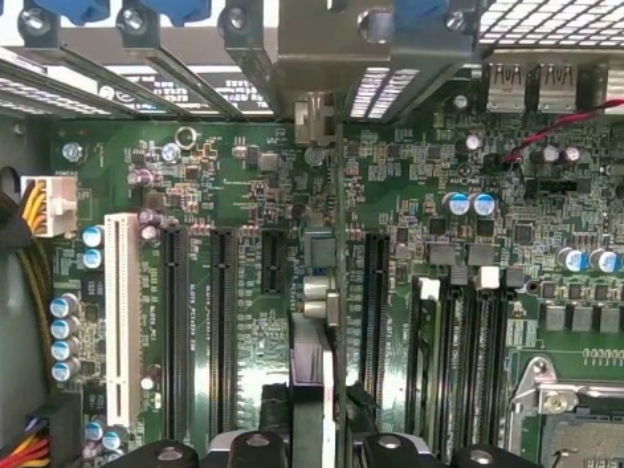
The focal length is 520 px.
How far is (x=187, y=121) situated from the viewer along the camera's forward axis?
0.211 m

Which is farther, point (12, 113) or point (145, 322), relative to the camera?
point (145, 322)

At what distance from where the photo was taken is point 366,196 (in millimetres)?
210

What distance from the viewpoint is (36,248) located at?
20.6 centimetres

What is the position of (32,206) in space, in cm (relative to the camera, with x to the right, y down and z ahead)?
(-10.2, -1.0, 18.6)

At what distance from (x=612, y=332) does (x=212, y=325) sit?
0.520 ft

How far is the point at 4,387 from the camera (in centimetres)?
19.6

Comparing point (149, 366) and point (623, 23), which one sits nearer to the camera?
point (623, 23)

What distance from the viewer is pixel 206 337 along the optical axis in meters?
0.216

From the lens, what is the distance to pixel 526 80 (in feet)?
0.620

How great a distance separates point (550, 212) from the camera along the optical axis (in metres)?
0.208

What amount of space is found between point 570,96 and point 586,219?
50 millimetres

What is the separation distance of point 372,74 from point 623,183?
0.140m

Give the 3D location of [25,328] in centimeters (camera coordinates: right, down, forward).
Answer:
(-11.8, 3.9, 20.9)

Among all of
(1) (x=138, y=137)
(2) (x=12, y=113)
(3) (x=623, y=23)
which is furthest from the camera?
(1) (x=138, y=137)

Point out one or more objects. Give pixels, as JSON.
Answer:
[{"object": "gpu", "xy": [321, 338]}]

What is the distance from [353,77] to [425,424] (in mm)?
155

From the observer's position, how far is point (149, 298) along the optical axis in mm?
215
